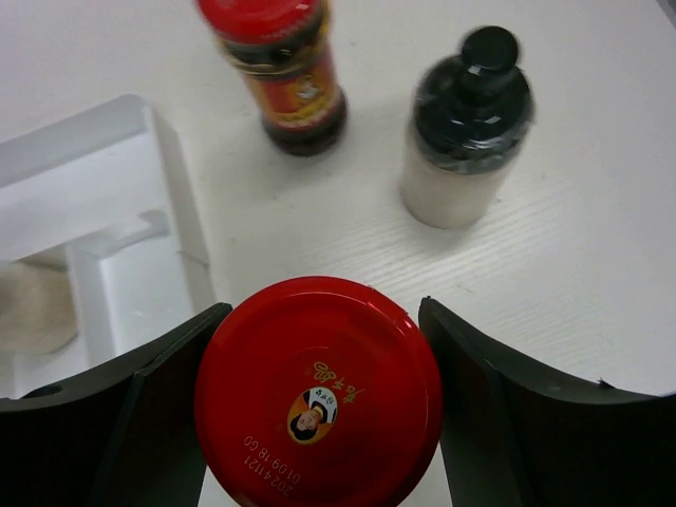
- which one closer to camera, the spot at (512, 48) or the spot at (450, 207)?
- The spot at (512, 48)
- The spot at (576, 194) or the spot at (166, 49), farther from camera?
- The spot at (166, 49)
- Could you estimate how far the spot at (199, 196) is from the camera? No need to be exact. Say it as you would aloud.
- Thirty-two centimetres
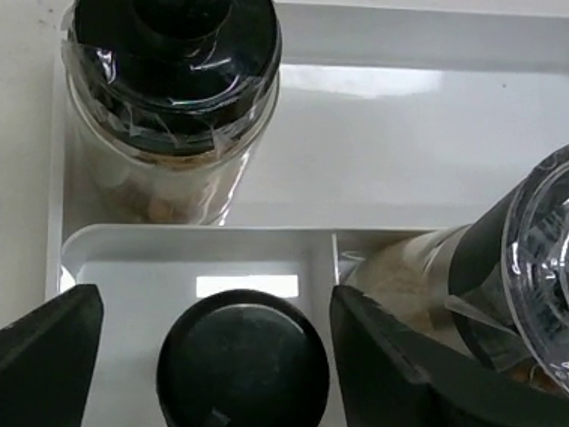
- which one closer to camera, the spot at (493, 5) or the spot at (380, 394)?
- The spot at (380, 394)
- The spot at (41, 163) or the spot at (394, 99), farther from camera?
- The spot at (394, 99)
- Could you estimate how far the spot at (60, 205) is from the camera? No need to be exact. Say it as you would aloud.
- Twenty centimetres
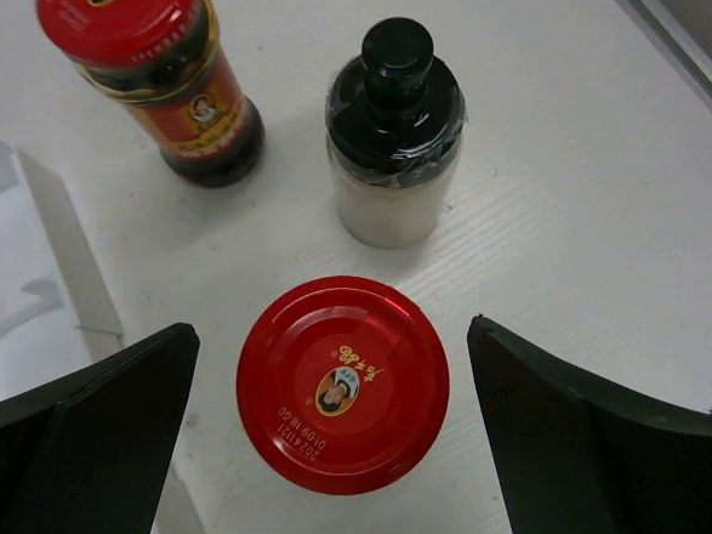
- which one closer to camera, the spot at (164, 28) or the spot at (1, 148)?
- The spot at (164, 28)
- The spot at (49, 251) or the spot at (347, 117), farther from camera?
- The spot at (49, 251)
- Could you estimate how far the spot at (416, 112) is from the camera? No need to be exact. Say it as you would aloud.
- Eighteen centimetres
